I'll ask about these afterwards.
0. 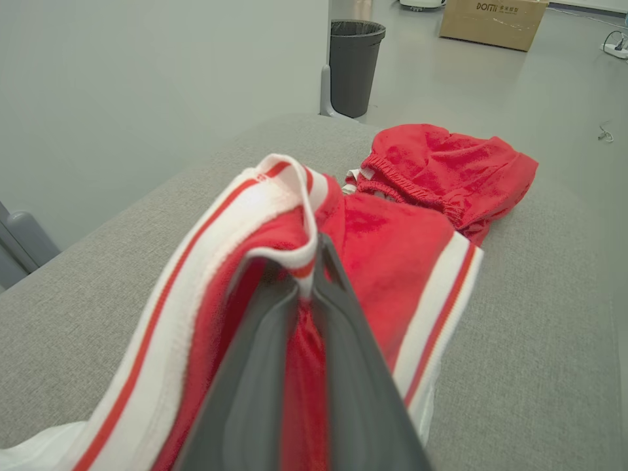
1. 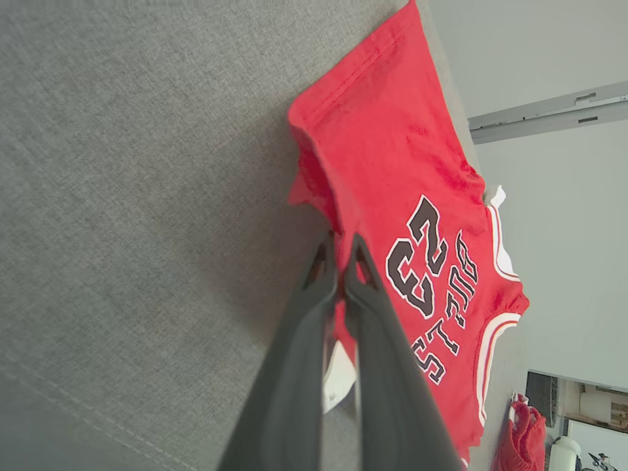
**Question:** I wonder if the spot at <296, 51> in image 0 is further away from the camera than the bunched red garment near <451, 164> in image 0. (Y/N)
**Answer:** Y

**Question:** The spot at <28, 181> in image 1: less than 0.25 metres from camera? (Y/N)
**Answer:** Y

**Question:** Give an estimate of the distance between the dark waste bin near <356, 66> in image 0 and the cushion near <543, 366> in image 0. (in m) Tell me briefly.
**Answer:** It's about 1.171 metres.

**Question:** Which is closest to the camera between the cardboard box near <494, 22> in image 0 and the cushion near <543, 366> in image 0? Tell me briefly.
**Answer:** Going with the cushion.

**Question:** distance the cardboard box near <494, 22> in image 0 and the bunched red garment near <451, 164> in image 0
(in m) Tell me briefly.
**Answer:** Around 2.480 metres.

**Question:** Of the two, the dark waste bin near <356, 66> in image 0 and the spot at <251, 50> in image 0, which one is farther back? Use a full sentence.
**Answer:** The dark waste bin near <356, 66> in image 0 sits farther back.

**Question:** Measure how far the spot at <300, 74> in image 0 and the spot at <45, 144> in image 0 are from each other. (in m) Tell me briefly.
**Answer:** Somewhere around 0.760 metres.

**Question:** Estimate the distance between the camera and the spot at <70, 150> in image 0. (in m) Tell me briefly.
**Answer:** Looks like 0.559 metres.

